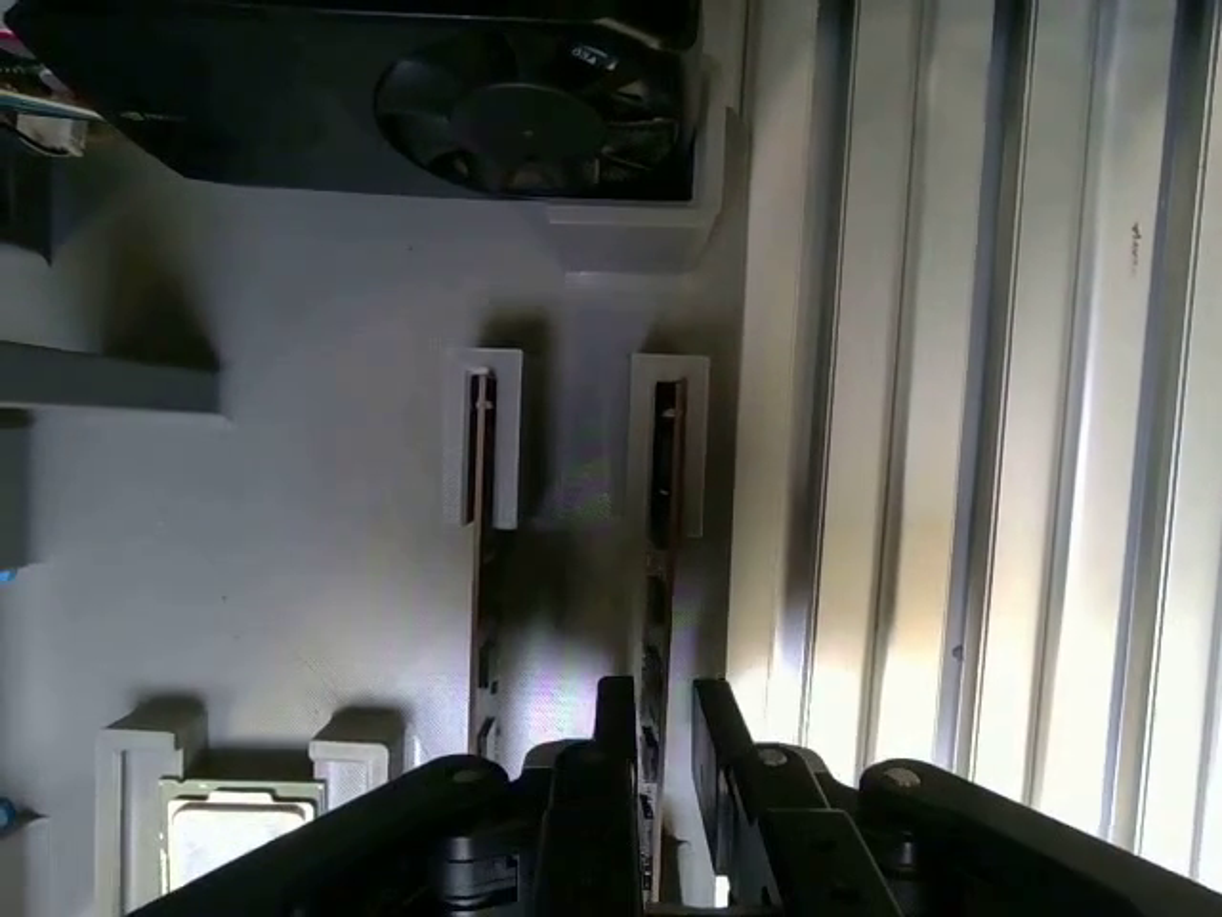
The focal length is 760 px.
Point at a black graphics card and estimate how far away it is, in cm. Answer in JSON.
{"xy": [379, 96], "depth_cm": 11.0}
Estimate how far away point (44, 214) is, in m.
0.166
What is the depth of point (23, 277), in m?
0.167
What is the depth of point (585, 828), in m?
0.093
